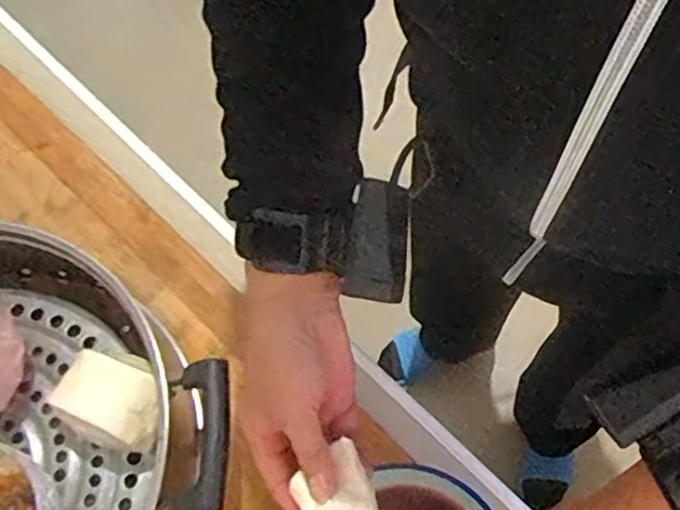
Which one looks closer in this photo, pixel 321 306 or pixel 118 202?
pixel 321 306

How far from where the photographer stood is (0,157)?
29.03 inches

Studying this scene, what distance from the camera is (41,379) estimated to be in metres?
0.61

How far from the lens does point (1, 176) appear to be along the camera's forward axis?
0.73 m

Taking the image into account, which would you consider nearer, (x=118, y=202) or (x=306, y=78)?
(x=306, y=78)

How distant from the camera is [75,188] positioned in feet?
2.34

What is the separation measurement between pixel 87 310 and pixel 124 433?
0.15 metres

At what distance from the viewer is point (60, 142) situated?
743mm

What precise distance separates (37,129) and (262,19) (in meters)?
0.44

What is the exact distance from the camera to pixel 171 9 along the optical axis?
2.12 m

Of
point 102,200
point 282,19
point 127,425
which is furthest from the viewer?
point 102,200

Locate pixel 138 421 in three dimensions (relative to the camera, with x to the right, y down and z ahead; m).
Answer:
(-0.148, 0.127, 0.529)

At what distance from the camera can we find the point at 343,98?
16.33 inches

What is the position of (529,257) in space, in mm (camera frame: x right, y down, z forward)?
(124, 2, 417)

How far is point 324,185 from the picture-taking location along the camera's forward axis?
41.8 centimetres

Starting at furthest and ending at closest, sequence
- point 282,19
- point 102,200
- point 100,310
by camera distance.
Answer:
point 102,200 > point 100,310 > point 282,19

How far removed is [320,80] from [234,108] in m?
0.05

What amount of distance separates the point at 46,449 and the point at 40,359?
2.97 inches

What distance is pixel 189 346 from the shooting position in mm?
619

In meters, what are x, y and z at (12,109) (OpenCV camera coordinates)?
(-0.328, -0.147, 0.764)

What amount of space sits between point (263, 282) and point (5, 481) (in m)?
0.31

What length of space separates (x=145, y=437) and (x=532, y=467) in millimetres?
877

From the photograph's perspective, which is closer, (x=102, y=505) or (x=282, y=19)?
(x=282, y=19)
